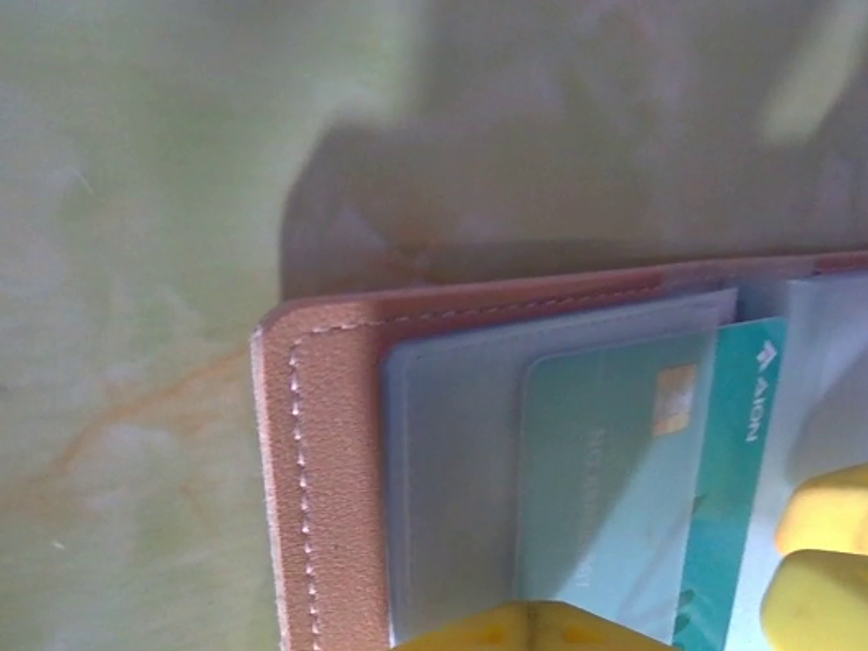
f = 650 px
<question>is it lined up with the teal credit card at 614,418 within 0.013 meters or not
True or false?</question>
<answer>false</answer>
